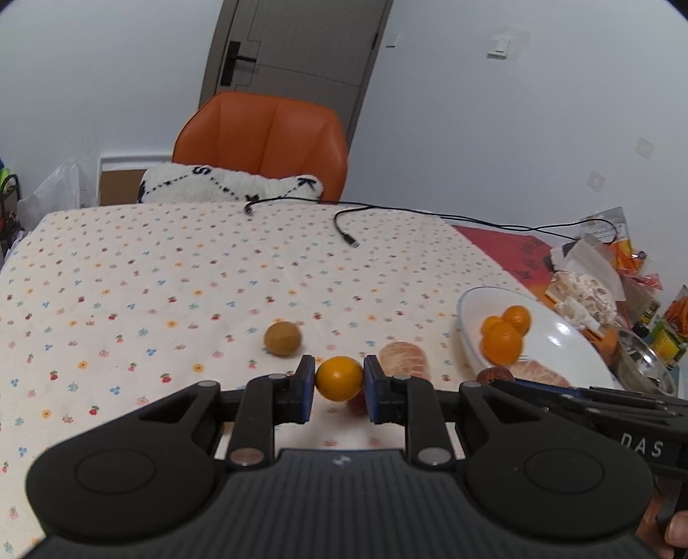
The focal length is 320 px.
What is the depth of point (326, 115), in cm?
80.1
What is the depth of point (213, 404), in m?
0.086
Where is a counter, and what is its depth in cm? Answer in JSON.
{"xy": [150, 280], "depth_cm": 25.9}
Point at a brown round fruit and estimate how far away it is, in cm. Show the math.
Position in the image: (282, 339)
Opposite edges: (263, 336), (301, 341)
Size in pixels = sqrt((301 - 263)^2 + (341 - 336)^2) = 38 px
True size ≈ 2.8 cm
Distance = focal length * true size / size in pixels = 320 * 2.8 / 38 = 23.6 cm
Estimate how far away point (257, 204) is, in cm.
46.3
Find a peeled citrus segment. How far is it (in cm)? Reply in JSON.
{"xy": [405, 360], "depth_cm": 23.8}
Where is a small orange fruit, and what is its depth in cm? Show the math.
Position in the image: (339, 379)
Opposite edges: (339, 356), (339, 402)
Size in pixels = 402 - 356 = 46 px
True size ≈ 2.0 cm
Distance = focal length * true size / size in pixels = 320 * 2.0 / 46 = 13.9 cm
